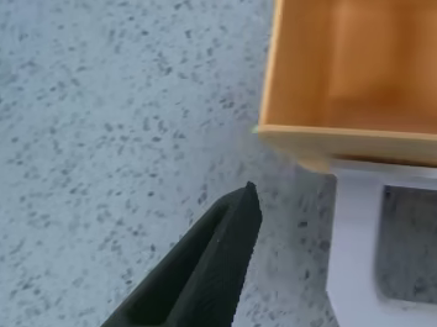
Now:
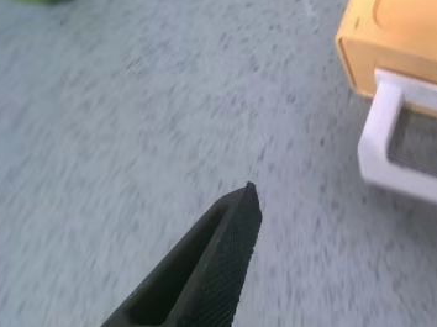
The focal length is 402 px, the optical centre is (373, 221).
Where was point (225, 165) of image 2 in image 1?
[153, 220]
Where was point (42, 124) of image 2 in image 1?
out of view
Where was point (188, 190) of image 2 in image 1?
[108, 268]
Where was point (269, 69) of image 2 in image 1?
[188, 66]
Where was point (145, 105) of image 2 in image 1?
[19, 157]
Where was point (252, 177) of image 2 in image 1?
hidden
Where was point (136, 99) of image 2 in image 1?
[4, 151]
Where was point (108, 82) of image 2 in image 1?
out of view
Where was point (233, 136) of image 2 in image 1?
[157, 175]
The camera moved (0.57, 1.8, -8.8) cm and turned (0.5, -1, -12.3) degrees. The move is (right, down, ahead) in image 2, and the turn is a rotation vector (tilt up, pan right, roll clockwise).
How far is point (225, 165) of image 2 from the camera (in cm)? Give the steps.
Match in image 1: (153, 220)
Lens distortion: small
Corrected for the turn = (153, 220) rotated by (-0.5, 1, 12.3) degrees = (167, 178)
Parallax in x = 167 - 225 = -58 px
Pixels from centre = 167 - 373 = -206 px
Depth = (focal length * move right - pixels from centre * move ahead) / parallax = (402 * 0.57 - (-206) * (-8.8)) / (-58) = (229.14 - 1812.8) / (-58) = -1583.66 / (-58) = 27.3 cm
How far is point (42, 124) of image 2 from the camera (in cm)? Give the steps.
Match in image 1: out of view, so can't triangulate
Depth ≈ 28.5 cm
